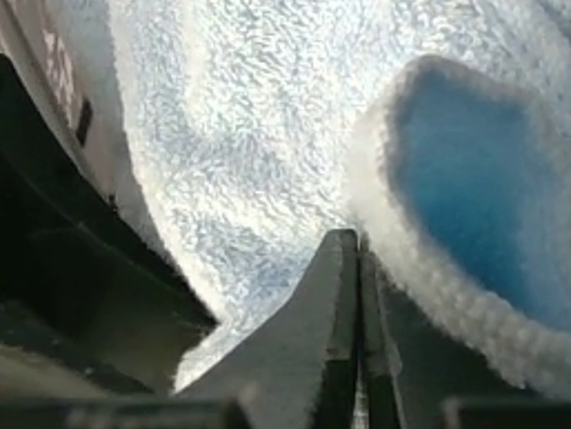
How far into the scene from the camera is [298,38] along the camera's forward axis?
14.8cm

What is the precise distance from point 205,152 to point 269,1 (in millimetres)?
37

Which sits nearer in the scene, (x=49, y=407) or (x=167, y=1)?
(x=49, y=407)

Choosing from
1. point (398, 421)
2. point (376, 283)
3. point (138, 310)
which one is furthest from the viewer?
point (138, 310)

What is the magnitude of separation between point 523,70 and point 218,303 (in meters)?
0.094

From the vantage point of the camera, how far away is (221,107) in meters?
0.170

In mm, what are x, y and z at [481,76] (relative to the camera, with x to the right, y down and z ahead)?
(26, -18, 111)

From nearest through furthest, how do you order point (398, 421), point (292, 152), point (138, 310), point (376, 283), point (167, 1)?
point (398, 421), point (376, 283), point (292, 152), point (167, 1), point (138, 310)

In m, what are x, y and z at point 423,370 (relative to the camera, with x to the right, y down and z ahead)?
(0.014, 0.016, 0.088)

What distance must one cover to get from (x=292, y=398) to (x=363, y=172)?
44 mm

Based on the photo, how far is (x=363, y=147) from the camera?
0.121 meters

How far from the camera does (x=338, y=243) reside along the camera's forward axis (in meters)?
0.130

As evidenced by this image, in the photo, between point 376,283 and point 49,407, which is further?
point 376,283

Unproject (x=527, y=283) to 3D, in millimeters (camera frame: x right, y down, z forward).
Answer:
(29, 8, 103)

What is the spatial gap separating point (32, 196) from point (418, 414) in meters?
0.181

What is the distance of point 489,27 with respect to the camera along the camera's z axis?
11.2 centimetres

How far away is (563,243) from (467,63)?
29 mm

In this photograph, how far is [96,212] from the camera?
244mm

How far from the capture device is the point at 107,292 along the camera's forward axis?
232mm

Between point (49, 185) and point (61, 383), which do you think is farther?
point (49, 185)

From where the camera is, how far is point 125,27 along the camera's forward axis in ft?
0.666

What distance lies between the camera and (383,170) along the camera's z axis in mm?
113

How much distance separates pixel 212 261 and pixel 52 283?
2.93 inches
